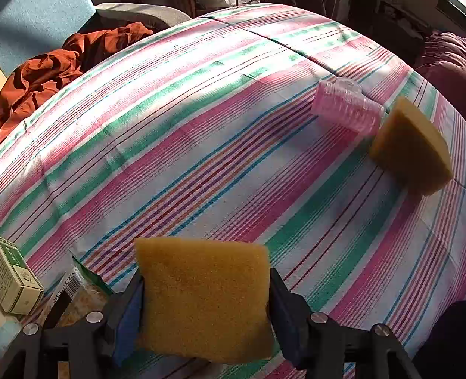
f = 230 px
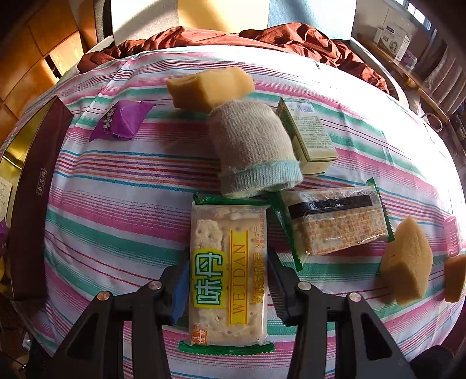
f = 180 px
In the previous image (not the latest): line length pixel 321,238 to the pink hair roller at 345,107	114 mm
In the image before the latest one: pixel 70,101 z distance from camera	224 mm
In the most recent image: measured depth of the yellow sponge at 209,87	121 mm
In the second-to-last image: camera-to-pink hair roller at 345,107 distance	172 mm
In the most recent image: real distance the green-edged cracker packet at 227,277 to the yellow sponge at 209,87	139 mm
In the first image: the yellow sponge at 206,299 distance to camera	86 mm
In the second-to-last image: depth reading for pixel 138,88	223 mm
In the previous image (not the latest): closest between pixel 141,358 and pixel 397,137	pixel 141,358
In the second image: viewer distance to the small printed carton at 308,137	123 mm
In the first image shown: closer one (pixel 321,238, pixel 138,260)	pixel 138,260
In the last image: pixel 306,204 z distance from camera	117 mm
